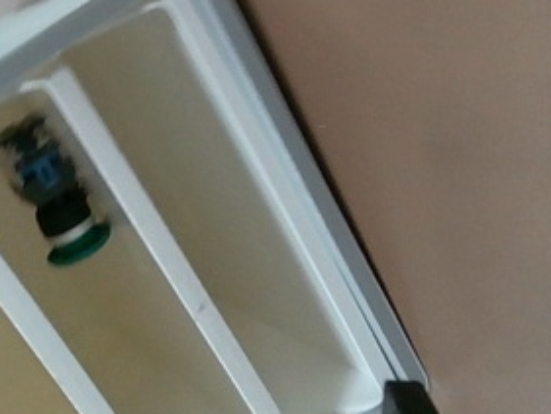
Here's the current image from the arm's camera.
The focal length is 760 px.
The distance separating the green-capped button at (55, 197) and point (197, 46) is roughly 12.0 cm.
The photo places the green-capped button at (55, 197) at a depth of 39.9 cm.
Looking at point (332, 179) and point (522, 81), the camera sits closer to point (522, 81).
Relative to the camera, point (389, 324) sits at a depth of 42.0 cm.
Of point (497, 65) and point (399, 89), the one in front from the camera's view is point (497, 65).
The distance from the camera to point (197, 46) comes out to 34.4 cm.
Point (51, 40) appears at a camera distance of 30.0 cm.
